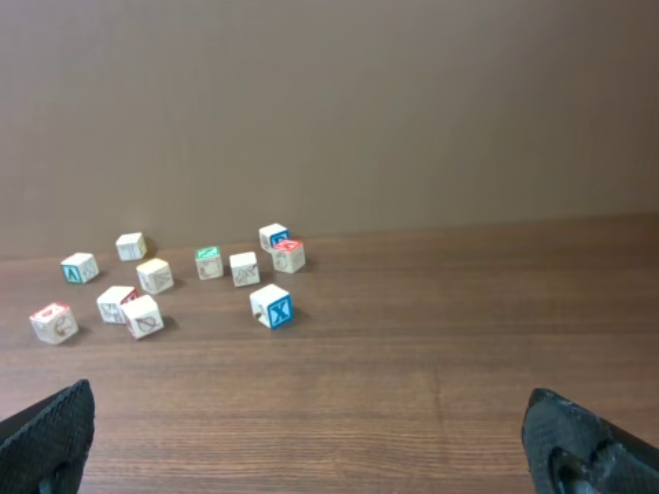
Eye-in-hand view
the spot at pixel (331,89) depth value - 56.2 centimetres
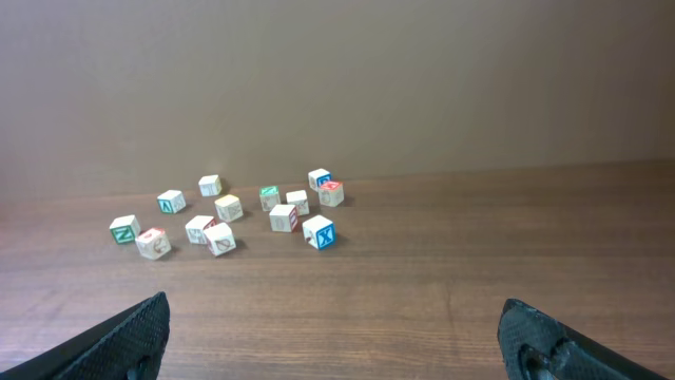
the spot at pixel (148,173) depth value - 67.5 centimetres
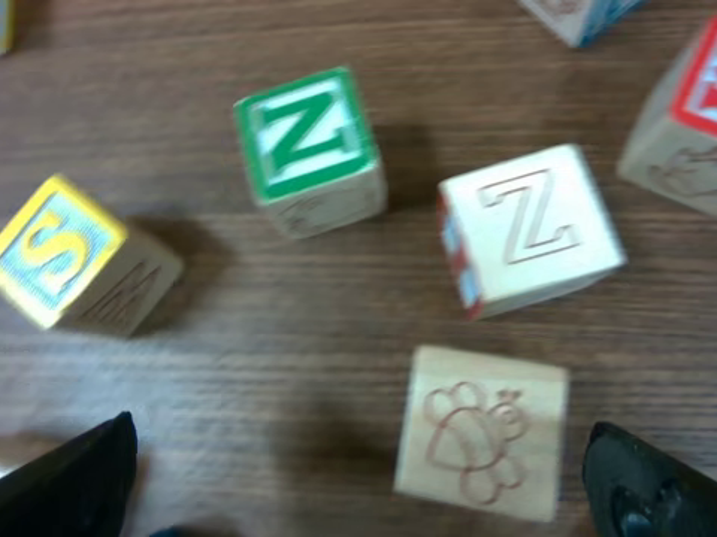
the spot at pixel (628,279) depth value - 13.1 centimetres
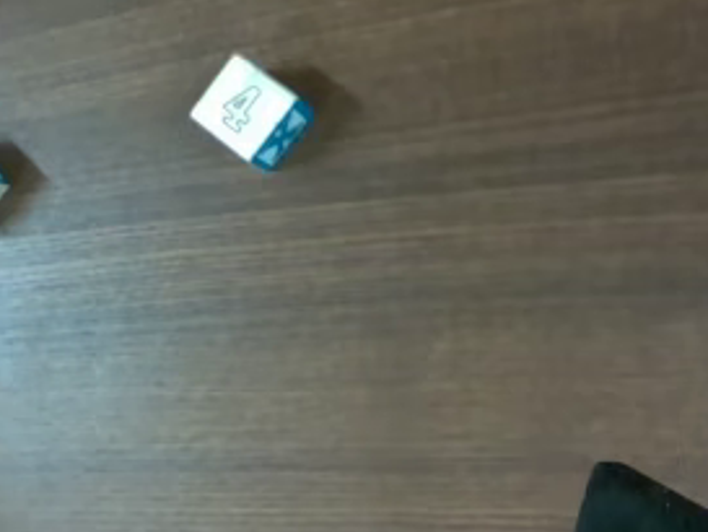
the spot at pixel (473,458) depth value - 31.9 centimetres
